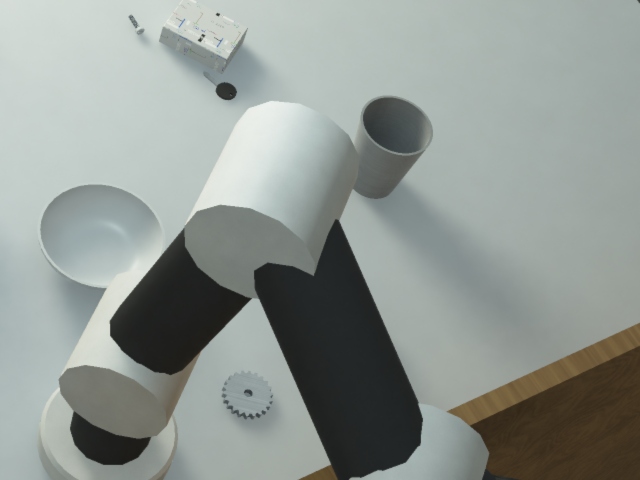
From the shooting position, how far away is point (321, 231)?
3.746ft

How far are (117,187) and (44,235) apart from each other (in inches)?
3.99

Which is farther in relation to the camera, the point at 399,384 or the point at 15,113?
the point at 15,113

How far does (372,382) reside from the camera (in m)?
1.142

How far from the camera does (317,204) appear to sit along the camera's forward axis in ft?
3.737

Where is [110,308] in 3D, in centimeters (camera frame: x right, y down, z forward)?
(-19.2, 6.3, 138.6)

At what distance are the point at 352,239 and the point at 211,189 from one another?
26.25 inches

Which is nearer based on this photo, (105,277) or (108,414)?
(108,414)

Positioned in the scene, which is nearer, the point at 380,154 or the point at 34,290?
the point at 34,290

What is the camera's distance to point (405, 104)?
1.805 metres

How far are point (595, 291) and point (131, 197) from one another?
0.581 meters

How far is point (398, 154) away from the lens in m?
1.750

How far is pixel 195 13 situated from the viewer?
6.216ft

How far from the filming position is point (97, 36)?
6.126 feet

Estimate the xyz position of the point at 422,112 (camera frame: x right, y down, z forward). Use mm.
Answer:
(122, -152, 1798)

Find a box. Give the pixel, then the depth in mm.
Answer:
[203,35], 1877 mm

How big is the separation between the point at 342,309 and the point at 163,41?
827mm

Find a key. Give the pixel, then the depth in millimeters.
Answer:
[222,88], 1871 millimeters

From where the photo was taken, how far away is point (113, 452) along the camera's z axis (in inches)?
58.32
